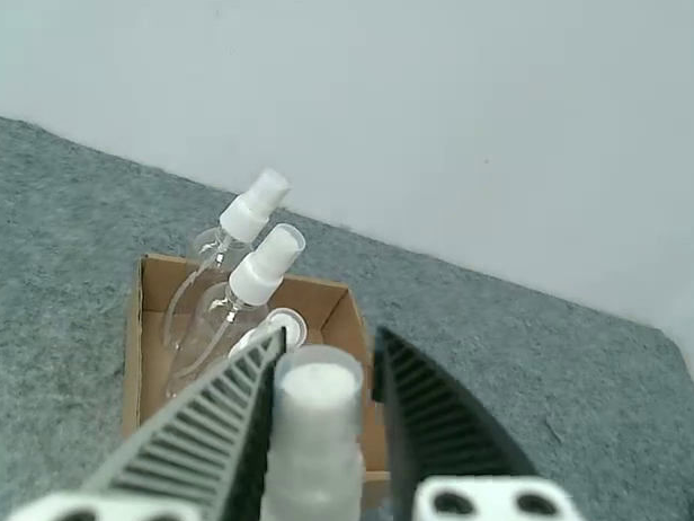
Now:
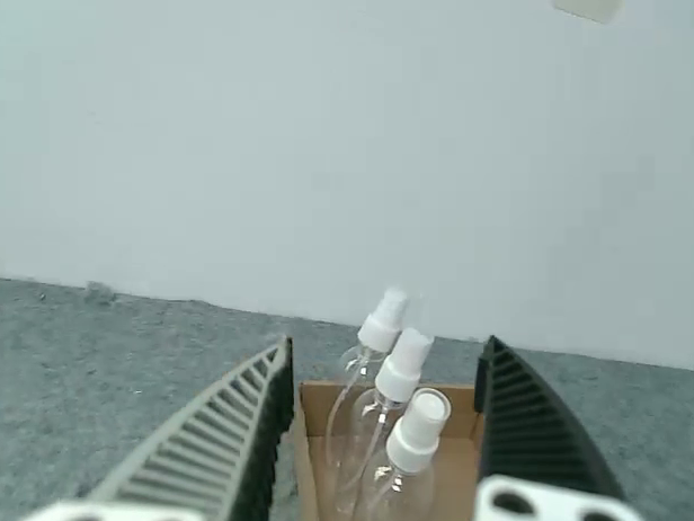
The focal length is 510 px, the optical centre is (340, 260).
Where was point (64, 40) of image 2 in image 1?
out of view
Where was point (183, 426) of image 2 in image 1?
on the gripper
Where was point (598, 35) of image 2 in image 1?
out of view
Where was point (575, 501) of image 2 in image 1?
on the gripper
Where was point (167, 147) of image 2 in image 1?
out of view
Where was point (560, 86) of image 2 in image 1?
out of view
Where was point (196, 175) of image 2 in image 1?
out of view
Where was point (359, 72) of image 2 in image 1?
out of view
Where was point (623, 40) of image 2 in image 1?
out of view
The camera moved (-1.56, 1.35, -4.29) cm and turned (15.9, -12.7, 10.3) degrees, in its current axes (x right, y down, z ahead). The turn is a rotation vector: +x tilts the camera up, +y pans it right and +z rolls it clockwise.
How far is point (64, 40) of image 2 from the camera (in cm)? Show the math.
In image 1: out of view, so can't triangulate
Estimated depth: about 40.3 cm
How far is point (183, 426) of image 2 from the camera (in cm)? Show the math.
In image 1: it moves with the camera, so can't triangulate
Estimated depth: about 9.0 cm
